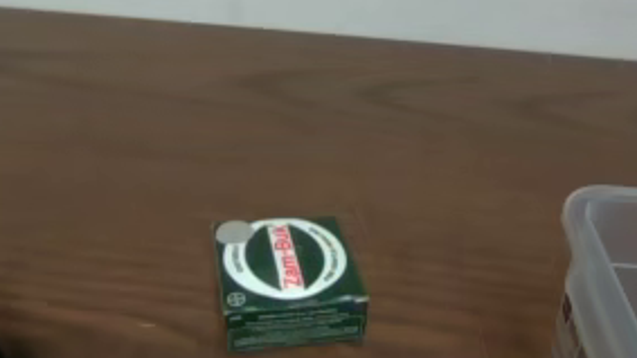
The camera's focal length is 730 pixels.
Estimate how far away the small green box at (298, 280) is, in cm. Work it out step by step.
True size ≈ 6.4 cm
Opposite edges: (218, 288), (359, 275)
Size in the image = sqrt((359 - 218)^2 + (288 - 275)^2) = 142 px
Distance = focal length * true size / size in the image = 730 * 6.4 / 142 = 32.9 cm
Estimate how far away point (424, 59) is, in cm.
59.6
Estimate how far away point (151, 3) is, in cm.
60.4
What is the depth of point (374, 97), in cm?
53.4
